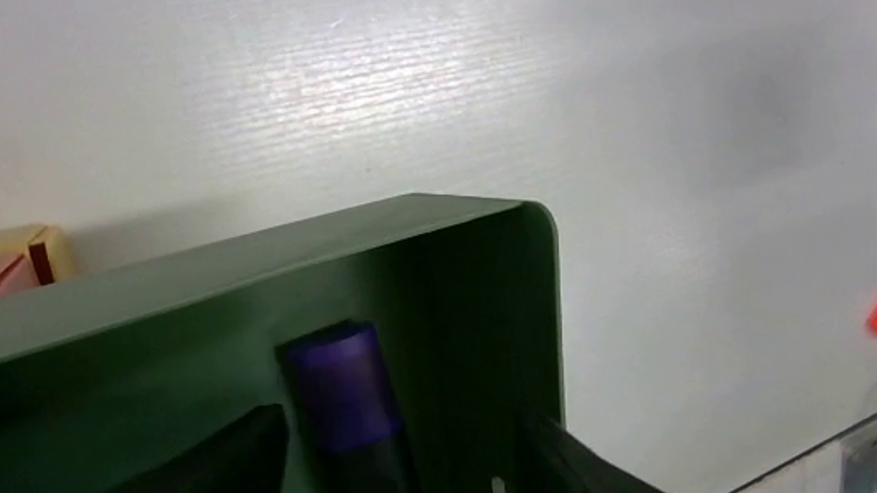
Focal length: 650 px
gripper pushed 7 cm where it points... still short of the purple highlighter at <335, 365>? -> no
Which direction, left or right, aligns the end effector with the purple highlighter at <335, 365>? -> left
